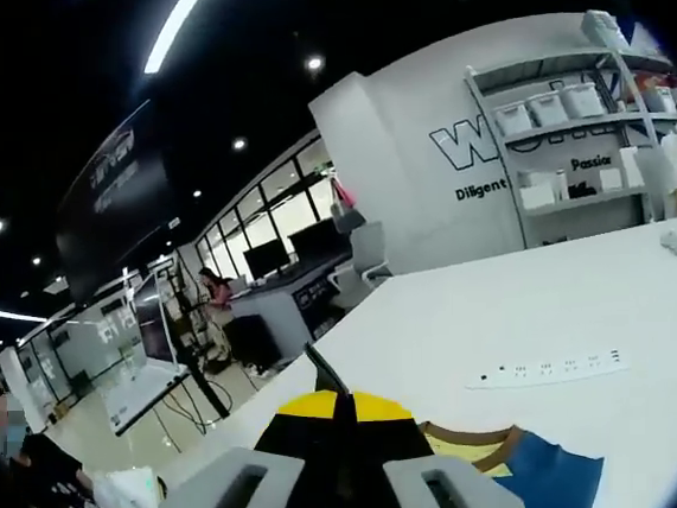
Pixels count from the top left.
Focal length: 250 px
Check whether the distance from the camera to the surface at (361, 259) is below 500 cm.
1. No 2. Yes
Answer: 2
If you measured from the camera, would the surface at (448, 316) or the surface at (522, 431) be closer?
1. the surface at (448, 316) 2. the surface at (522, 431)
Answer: 2
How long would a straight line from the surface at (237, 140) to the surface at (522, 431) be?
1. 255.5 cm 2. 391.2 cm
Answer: 2
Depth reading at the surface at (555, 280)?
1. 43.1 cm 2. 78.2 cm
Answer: 1
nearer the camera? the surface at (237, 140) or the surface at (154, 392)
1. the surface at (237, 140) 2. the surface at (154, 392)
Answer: 2
